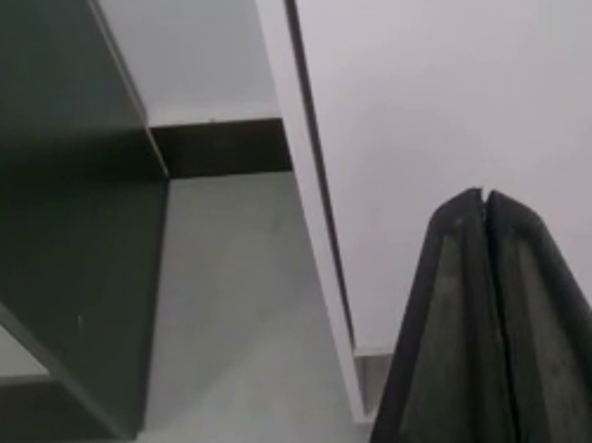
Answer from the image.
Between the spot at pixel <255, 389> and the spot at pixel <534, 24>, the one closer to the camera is the spot at pixel <534, 24>.
